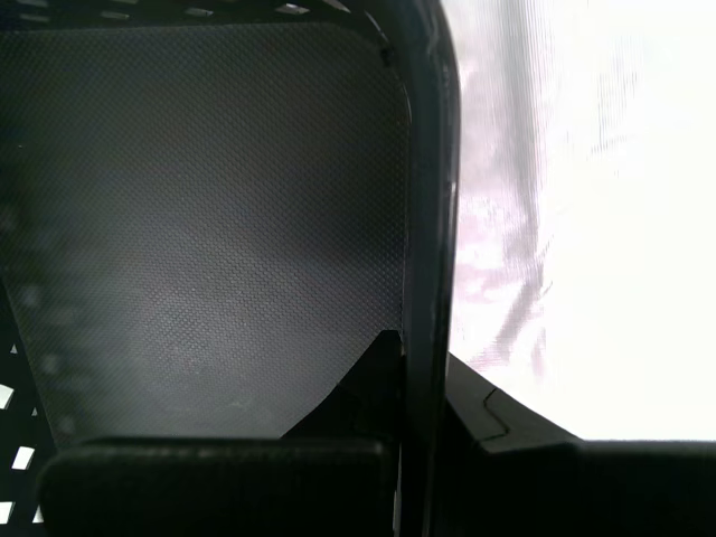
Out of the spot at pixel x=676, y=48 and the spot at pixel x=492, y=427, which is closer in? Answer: the spot at pixel x=492, y=427
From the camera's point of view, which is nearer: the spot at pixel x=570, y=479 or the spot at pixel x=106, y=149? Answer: the spot at pixel x=570, y=479
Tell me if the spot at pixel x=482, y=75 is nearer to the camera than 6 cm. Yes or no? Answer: no
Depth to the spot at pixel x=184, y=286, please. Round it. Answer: ~17 cm
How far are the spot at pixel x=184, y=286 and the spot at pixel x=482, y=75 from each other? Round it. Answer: ~14 cm
